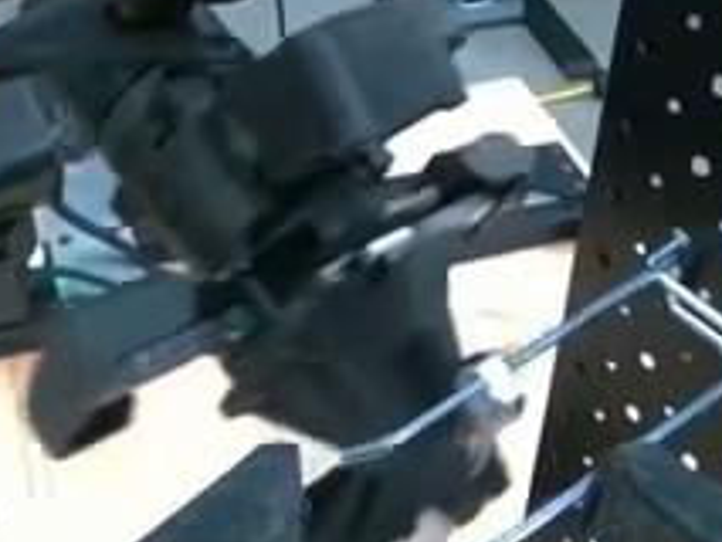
- In terms of depth, which comes first from the camera: point (188, 347) or point (577, 272)?
- Point (188, 347).
- In terms of depth, which comes first from the camera: point (706, 533) or point (669, 211)?
- Point (706, 533).
- In terms of depth, which comes first from the camera: point (591, 452) or point (638, 188)?
- Point (638, 188).
- Looking at this photo, what's the depth of point (174, 435)?
- 598 mm.
- If you stretched a string from point (174, 435) straight to point (669, 211), how long would it be?
- 357 mm.
